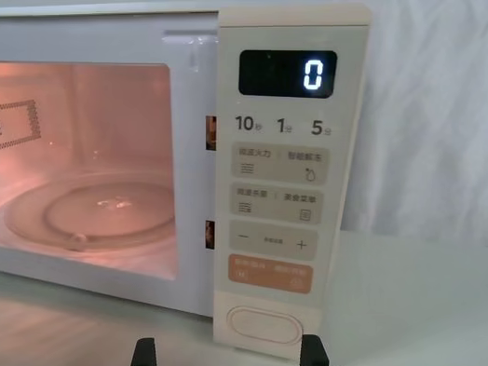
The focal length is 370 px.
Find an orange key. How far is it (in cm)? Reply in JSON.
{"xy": [272, 274], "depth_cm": 25.5}
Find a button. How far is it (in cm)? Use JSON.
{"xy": [264, 324], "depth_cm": 27.6}
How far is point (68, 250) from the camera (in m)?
0.364
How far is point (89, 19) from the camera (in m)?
0.222
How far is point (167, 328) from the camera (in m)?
0.331
